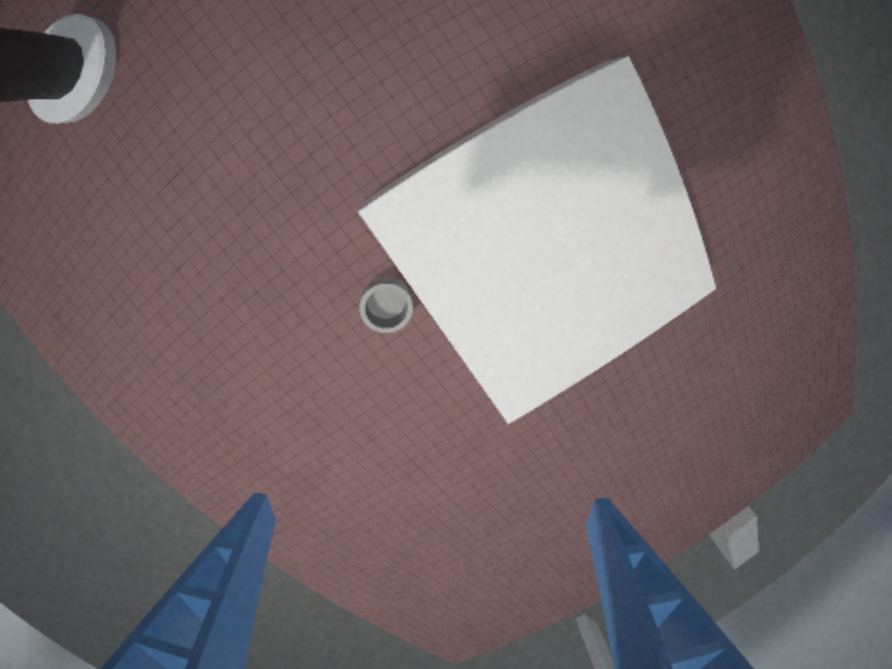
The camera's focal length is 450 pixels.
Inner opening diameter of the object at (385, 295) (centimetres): 3.2cm
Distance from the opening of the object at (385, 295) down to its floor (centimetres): 1.8cm
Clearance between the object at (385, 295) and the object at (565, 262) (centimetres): 0.7cm
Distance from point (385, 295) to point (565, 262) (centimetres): 13.9cm
